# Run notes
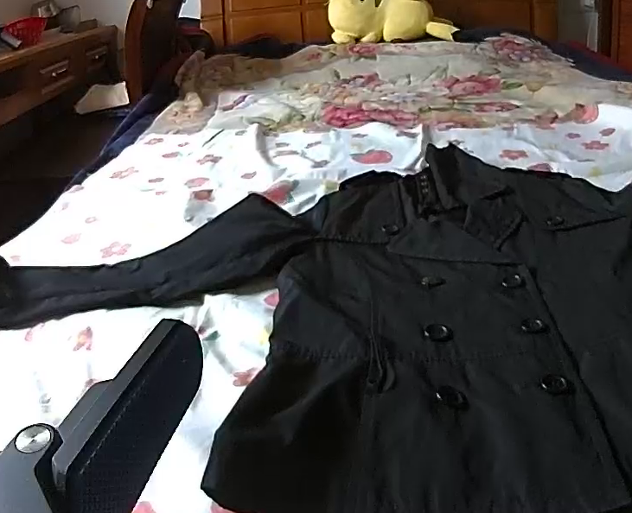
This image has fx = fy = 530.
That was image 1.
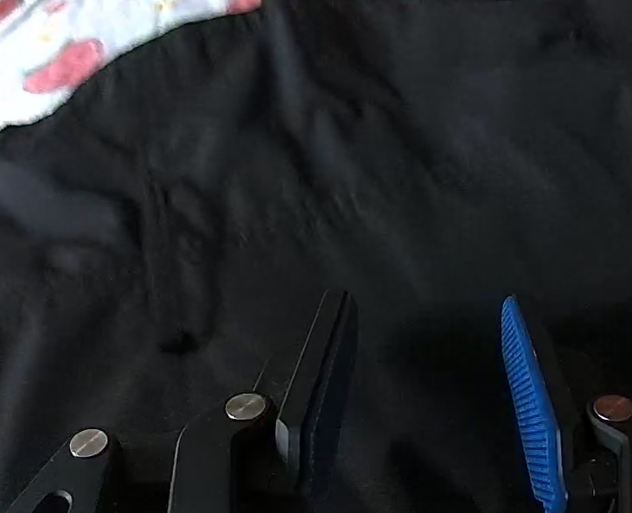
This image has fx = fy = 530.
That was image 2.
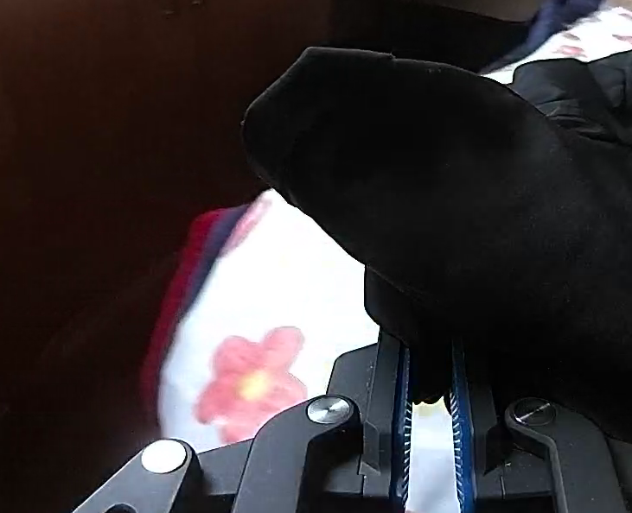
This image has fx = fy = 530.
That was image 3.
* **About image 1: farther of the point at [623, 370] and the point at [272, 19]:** The point at [272, 19].
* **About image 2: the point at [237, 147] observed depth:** 204 mm.
